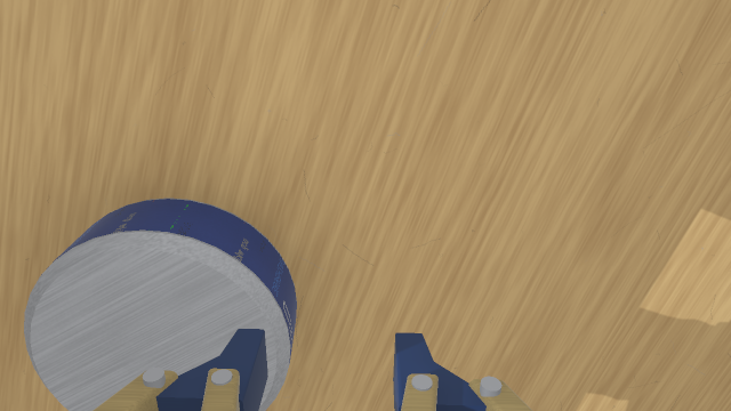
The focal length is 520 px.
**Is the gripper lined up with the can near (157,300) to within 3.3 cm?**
no

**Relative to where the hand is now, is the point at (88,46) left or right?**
left

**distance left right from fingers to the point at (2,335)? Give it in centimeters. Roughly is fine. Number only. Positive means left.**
+13

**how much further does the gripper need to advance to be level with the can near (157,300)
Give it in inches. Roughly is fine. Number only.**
1

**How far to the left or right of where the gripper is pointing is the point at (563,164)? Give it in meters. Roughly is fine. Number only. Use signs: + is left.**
-0.08

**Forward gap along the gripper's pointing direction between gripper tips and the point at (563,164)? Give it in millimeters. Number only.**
67

